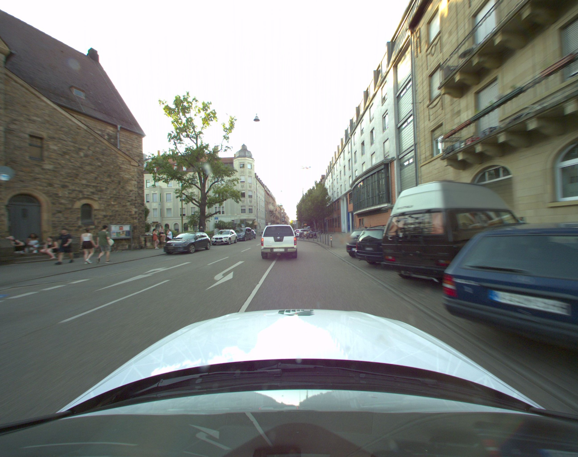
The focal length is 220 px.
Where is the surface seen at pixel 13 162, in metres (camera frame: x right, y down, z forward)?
(-15.12, -3.46, 11.71)

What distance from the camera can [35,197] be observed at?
1249 centimetres

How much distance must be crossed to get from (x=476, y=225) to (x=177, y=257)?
13792 millimetres

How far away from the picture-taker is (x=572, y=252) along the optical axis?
5973 mm

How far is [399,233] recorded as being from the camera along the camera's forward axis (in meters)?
5.68

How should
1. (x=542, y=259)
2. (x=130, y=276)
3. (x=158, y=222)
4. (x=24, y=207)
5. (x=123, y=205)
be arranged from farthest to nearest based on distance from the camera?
(x=158, y=222)
(x=123, y=205)
(x=24, y=207)
(x=130, y=276)
(x=542, y=259)

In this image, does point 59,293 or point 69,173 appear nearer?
point 59,293

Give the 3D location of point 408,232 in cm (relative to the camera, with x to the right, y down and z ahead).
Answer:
(307, 13, 574)

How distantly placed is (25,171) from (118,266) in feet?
29.2

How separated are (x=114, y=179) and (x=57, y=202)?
3.58 m

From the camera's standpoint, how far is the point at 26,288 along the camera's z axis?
629 centimetres

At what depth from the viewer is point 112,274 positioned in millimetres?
8038

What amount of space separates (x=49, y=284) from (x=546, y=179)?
16767 millimetres

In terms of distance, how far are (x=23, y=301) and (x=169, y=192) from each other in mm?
53898

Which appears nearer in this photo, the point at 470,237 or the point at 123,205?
the point at 470,237

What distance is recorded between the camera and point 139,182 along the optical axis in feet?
67.1

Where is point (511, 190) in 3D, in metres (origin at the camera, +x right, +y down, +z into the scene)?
(8.65, -1.46, 8.58)

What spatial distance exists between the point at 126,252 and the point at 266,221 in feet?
200

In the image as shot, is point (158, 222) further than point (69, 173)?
Yes

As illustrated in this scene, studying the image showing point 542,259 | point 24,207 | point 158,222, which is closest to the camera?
point 542,259

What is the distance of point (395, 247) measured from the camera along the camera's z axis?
217 inches

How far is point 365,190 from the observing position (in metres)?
25.1

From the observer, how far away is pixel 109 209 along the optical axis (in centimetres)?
1559
